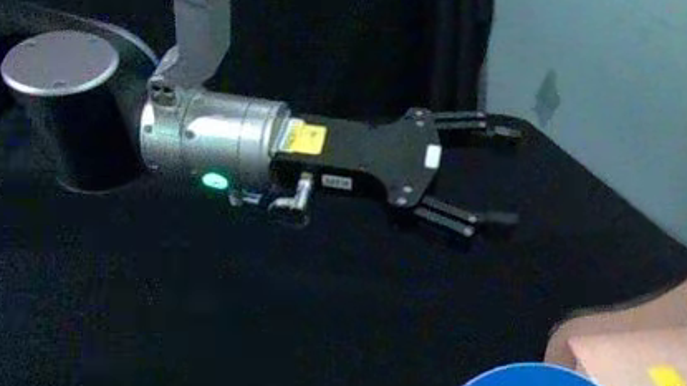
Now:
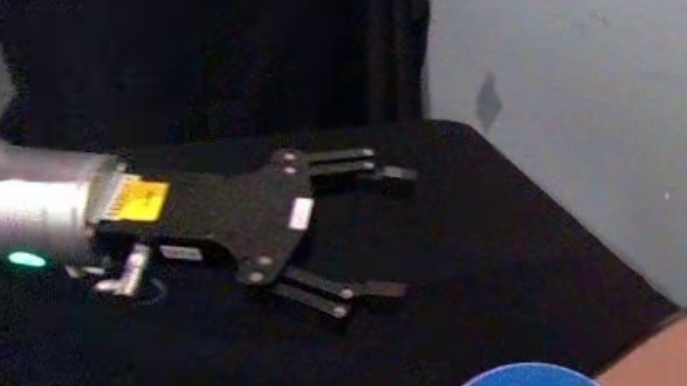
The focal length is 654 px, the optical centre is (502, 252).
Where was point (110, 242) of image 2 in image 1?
[282, 170]
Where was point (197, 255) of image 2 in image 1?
[349, 185]
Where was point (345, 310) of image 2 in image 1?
[471, 232]
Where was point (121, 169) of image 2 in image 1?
[289, 114]
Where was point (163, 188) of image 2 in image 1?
[322, 130]
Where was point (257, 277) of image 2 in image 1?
[402, 201]
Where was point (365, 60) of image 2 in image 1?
[430, 57]
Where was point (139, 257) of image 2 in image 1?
[306, 182]
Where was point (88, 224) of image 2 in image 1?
[269, 153]
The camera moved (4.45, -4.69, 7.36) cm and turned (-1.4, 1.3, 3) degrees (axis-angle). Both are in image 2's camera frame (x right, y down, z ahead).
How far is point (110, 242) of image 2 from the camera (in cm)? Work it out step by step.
Same point in image 1: (282, 170)
Lens distortion: small
Without the rotation = (282, 170) rotated by (1.4, -1.3, -3) degrees = (260, 165)
Shift in x = 260 - 110 = 150 px
Pixels from centre = 260 - 502 = -242 px
Depth = (focal length × move right - pixels from centre × move ahead) / shift = (654 × 4.45 - (-242) × 7.36) / 150 = (2910.3 - (-1781.12)) / 150 = 4691.42 / 150 = 31.3 cm
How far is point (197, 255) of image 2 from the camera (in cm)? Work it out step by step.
Same point in image 1: (349, 185)
Lens distortion: small
Without the rotation = (349, 185) rotated by (1.4, -1.3, -3) degrees = (329, 177)
Shift in x = 329 - 197 = 132 px
Pixels from centre = 329 - 502 = -173 px
Depth = (focal length × move right - pixels from centre × move ahead) / shift = (654 × 4.45 - (-173) × 7.36) / 132 = (2910.3 - (-1273.28)) / 132 = 4183.58 / 132 = 31.7 cm
